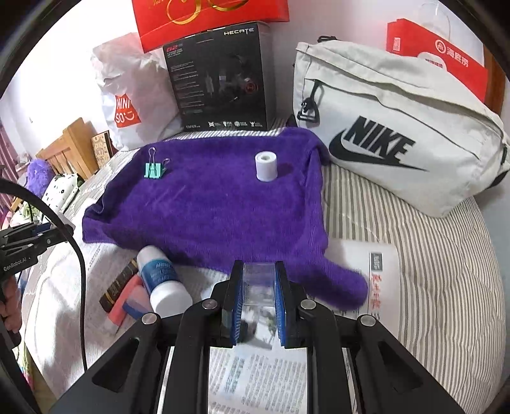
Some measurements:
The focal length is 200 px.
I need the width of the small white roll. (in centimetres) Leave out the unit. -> 2.8
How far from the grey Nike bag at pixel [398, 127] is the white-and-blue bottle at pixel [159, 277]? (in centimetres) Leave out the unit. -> 30.4
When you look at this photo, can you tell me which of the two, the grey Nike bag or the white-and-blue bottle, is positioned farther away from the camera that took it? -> grey Nike bag
